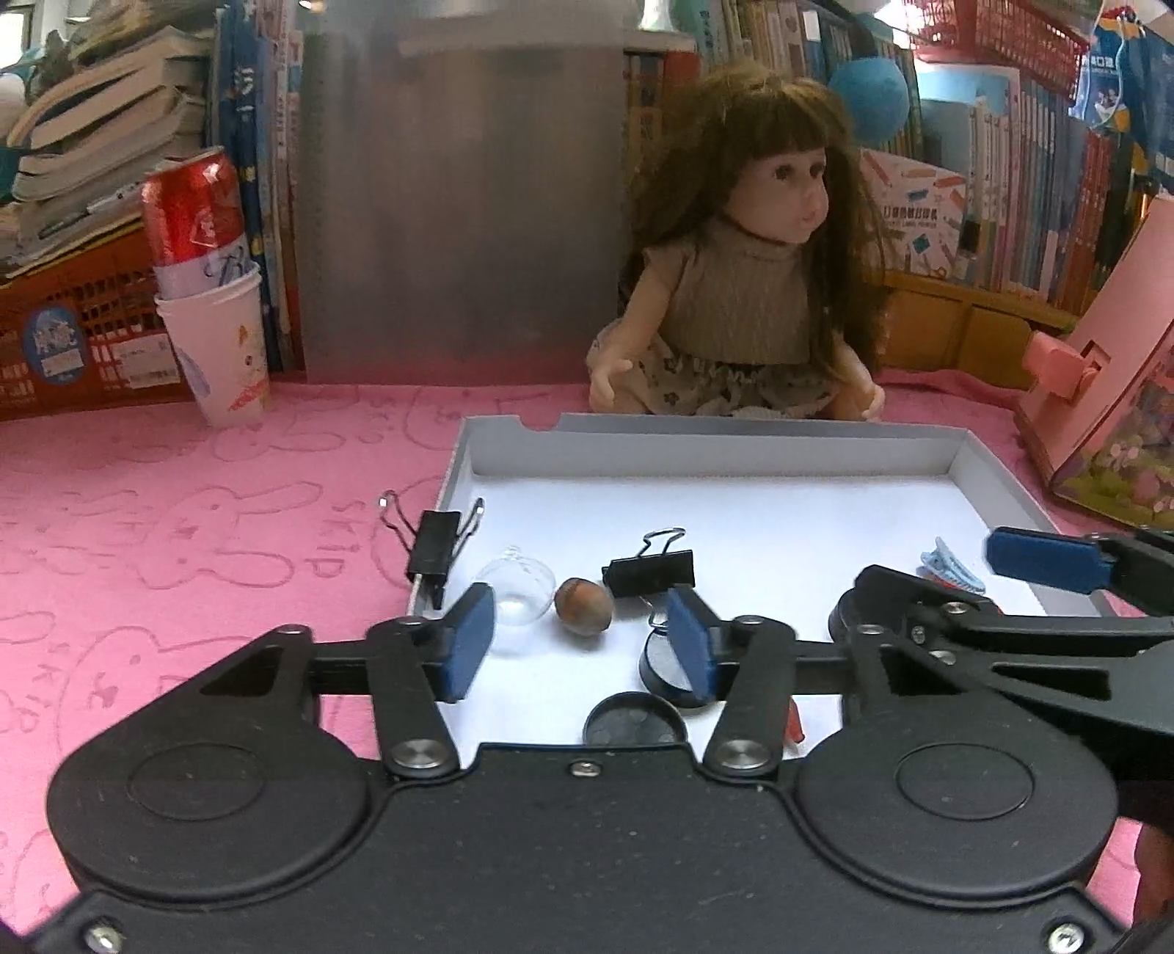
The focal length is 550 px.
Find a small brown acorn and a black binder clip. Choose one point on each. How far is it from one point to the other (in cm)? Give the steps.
Small brown acorn: at (585, 607), depth: about 19.4 cm
Black binder clip: at (642, 574), depth: about 20.5 cm
Gap in the image plane: about 2.4 cm
Depth gap = 20.5 - 19.4 = 1.1 cm
Total distance = sqrt(gap in the image plane^2 + depth gap^2) = sqrt(2.4^2 + 1.1^2) = 2.6 cm
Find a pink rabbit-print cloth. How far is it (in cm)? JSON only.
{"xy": [156, 541], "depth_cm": 22.4}
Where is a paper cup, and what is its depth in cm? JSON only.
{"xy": [218, 339], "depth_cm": 28.4}
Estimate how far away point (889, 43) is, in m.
0.313
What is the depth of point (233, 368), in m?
0.302
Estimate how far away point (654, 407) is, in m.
0.331
